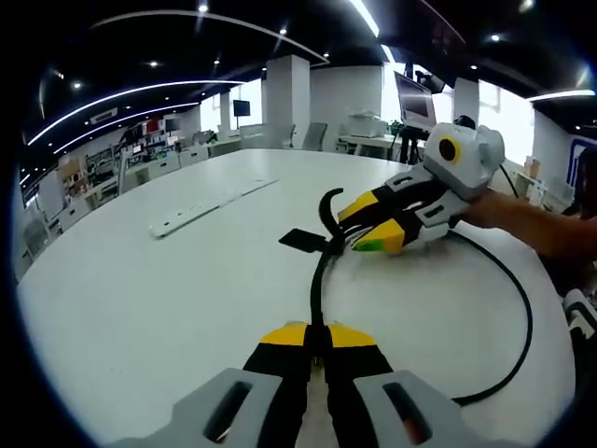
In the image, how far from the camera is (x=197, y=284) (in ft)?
0.520

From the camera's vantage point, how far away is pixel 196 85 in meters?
3.790

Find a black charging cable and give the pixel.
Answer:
[318, 285]

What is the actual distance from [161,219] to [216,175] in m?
0.281

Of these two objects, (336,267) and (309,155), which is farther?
(309,155)

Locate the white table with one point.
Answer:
[139,299]

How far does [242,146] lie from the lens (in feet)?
5.834

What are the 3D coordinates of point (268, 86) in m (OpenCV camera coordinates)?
(-1.013, -3.137, 3.360)

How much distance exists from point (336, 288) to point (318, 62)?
5.089 m

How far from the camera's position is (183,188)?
0.428 meters

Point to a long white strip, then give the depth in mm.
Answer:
(210, 205), 309 mm

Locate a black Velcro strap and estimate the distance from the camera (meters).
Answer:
(304, 241), 0.223 meters

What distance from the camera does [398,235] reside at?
16.5 cm

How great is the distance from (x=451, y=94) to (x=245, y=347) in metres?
5.041

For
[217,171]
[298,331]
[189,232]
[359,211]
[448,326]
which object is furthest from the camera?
[217,171]

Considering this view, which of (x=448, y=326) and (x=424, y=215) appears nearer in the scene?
(x=448, y=326)

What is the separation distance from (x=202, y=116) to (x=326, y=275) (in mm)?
8054

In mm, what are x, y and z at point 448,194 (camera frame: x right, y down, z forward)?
(143, -38, 173)

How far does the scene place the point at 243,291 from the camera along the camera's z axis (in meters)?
0.155

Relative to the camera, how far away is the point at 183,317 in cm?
12.4

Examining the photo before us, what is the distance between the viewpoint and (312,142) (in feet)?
6.832
